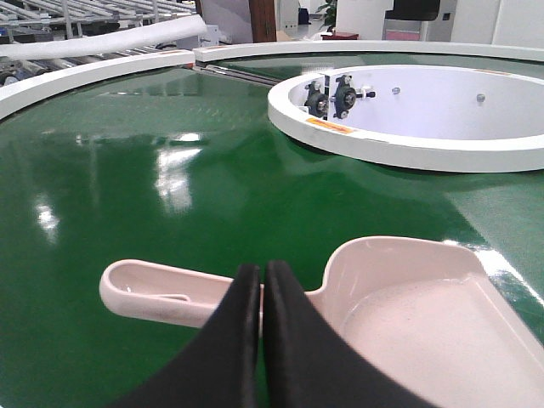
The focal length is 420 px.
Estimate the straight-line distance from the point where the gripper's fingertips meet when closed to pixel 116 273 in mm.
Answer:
122

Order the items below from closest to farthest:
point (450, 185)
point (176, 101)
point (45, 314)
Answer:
point (45, 314) → point (450, 185) → point (176, 101)

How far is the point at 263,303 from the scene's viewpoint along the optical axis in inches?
4.29

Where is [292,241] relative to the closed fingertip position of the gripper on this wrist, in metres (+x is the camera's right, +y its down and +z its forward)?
(0.031, 0.025, 0.297)

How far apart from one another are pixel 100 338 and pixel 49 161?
383 millimetres

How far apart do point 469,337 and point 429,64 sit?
120.5 centimetres

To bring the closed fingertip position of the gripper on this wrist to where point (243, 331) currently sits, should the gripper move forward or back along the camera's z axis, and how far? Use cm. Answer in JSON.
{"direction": "back", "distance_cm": 3.7}

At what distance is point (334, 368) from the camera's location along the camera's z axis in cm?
7.0

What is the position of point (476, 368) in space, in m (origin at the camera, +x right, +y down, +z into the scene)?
(0.141, 0.119, 0.277)

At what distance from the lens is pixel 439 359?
0.932ft

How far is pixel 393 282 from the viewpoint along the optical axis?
341 millimetres

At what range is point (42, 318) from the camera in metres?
0.324

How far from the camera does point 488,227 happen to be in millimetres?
434

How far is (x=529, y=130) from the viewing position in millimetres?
883

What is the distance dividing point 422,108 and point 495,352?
0.876m

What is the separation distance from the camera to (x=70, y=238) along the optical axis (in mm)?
424

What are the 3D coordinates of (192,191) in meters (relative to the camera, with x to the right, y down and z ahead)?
(-0.085, 0.006, 0.519)

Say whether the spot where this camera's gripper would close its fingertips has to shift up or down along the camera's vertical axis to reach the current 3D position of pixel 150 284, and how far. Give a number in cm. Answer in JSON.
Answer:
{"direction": "down", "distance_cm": 2.2}

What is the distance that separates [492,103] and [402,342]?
865mm

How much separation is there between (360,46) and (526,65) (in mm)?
534

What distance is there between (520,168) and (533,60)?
3.440 feet

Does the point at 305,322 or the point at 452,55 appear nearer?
the point at 305,322

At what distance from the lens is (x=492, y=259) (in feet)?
1.254

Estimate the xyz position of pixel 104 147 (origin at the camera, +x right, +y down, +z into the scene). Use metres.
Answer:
(-0.246, -0.062, 0.657)

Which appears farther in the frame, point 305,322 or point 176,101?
point 176,101

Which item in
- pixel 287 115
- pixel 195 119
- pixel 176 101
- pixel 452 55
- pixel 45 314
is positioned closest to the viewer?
pixel 45 314

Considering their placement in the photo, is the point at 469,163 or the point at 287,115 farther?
the point at 287,115
